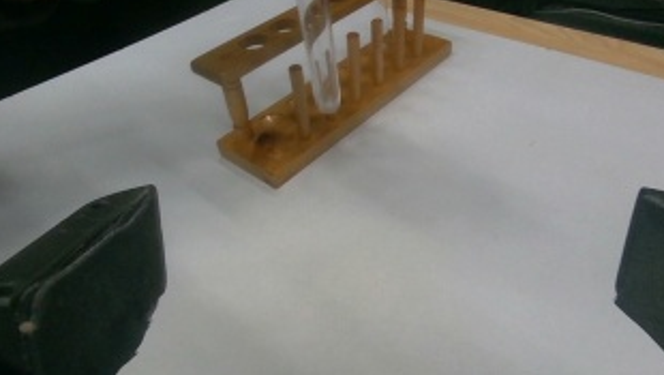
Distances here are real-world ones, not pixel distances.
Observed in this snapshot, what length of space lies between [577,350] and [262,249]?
185mm

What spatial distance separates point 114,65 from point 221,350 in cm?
39.0

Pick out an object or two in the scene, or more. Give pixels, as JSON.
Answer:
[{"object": "wooden rack", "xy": [341, 114]}]

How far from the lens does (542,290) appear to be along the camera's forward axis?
0.257m

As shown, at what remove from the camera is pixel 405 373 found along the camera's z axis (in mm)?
232

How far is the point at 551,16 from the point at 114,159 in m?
1.887

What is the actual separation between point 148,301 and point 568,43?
52.8 centimetres

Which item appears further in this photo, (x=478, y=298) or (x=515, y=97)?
(x=515, y=97)

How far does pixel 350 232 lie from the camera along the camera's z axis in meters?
0.303

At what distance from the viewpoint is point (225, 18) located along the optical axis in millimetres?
579

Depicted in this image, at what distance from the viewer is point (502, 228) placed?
292 mm

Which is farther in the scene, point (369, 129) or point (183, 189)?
point (369, 129)

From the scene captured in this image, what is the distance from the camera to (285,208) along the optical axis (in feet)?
1.064

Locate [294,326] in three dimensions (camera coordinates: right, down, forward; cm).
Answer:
(-2.0, 7.6, 25.7)

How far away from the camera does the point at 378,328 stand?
0.250 meters

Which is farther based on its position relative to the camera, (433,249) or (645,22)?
(645,22)

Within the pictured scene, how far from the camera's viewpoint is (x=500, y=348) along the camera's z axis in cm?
23.5

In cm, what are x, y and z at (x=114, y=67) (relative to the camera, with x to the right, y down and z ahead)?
(-23.7, -13.1, 51.0)
